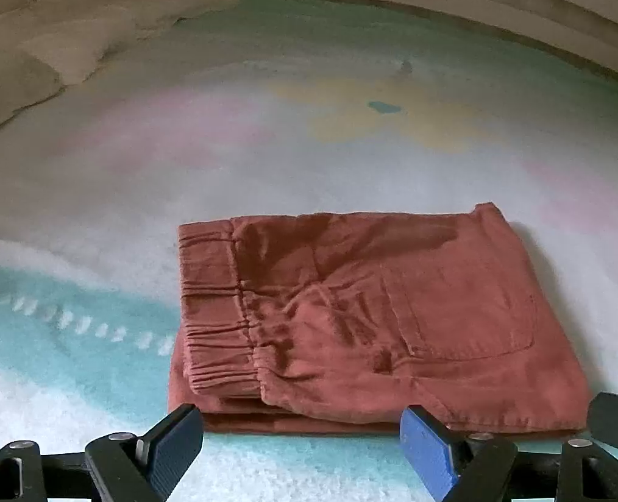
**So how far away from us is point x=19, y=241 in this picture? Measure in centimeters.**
40.6

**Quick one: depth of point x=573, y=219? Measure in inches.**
20.4

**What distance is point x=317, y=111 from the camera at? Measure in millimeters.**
654

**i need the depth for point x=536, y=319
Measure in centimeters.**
32.6

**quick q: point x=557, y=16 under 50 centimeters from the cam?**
no

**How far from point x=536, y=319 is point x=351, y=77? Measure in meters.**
0.571

